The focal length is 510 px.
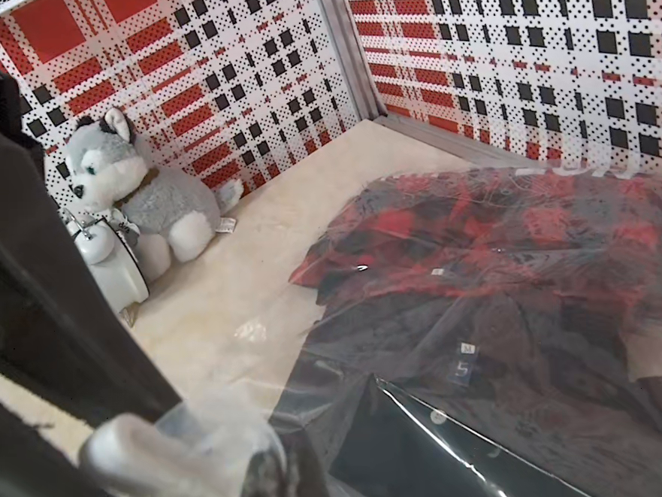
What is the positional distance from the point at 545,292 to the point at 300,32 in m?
0.56

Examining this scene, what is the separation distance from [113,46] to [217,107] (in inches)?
7.08

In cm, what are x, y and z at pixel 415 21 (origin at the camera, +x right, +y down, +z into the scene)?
(11.4, -29.6, 69.7)

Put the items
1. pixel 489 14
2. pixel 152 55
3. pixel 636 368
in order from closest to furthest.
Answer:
pixel 636 368 < pixel 489 14 < pixel 152 55

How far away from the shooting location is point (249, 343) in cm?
56.2

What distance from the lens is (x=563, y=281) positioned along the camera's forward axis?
0.45m

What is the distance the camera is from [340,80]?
874 millimetres

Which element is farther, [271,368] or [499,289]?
[271,368]

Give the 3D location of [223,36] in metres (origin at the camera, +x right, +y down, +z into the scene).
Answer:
(-0.170, -0.311, 0.755)

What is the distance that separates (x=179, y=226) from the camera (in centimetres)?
70.0

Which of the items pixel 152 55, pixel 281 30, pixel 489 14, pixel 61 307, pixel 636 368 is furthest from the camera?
pixel 281 30

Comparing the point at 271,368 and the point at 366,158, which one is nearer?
the point at 271,368

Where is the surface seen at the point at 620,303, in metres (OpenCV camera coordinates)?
(0.220, 0.037, 0.421)

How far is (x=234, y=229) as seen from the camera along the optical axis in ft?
2.50

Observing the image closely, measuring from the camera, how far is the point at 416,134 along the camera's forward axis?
79.9cm

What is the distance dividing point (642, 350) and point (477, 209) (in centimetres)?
18.9

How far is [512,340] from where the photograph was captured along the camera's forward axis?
1.386 feet

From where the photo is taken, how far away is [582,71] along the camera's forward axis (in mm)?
531

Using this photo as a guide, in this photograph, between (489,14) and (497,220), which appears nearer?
(497,220)

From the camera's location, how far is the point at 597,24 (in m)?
0.48

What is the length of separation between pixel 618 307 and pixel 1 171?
0.43 m

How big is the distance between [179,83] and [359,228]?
37.4cm

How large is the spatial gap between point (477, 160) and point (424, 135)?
126 millimetres
